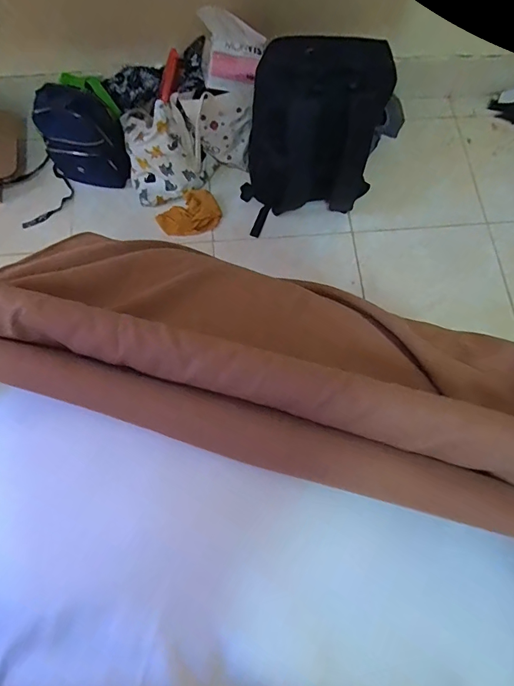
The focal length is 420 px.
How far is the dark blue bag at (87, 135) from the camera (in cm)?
107.2
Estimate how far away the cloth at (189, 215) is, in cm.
116.0
